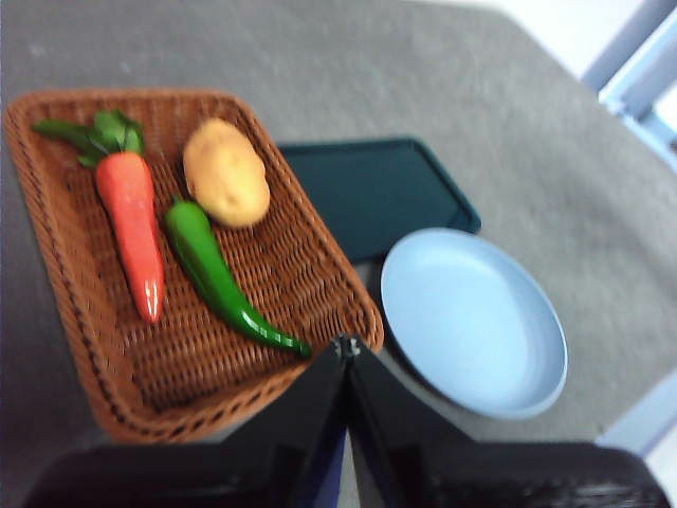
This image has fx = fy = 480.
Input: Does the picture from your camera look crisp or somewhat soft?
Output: Somewhat soft and blurry
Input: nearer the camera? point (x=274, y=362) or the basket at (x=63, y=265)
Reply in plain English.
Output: The basket at (x=63, y=265) is nearer the lens.
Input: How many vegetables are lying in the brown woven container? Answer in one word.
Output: Three
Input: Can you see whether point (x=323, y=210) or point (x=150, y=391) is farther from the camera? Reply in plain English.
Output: I'd go with point (x=323, y=210).
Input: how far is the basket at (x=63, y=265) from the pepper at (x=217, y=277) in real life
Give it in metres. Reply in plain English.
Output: Somewhere around 0.097 m.
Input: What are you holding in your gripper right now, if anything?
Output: Nothing
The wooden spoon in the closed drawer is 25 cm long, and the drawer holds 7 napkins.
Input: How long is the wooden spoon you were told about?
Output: 25 cm
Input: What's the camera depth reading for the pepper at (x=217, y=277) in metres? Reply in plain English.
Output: It's about 0.354 m away.
